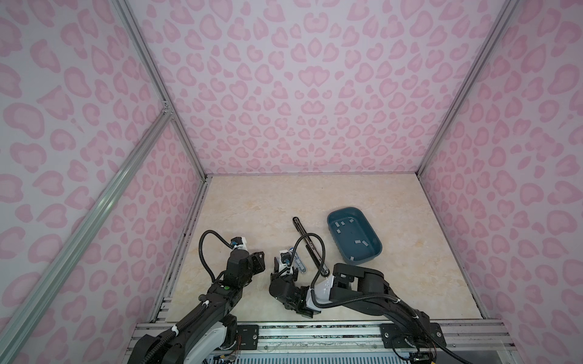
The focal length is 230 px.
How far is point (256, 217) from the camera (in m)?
1.065
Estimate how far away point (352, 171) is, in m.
1.260
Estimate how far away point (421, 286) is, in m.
0.856
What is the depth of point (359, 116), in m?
1.020
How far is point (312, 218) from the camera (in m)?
1.056
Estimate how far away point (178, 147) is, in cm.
105.8
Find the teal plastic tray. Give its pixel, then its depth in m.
(349, 222), 1.031 m
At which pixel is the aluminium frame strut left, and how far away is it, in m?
(163, 114), 0.911 m
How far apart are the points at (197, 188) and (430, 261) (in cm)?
116.8
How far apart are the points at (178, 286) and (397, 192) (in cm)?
107.0
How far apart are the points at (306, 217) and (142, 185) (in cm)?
66.5
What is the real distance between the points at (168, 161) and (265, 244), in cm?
55.0
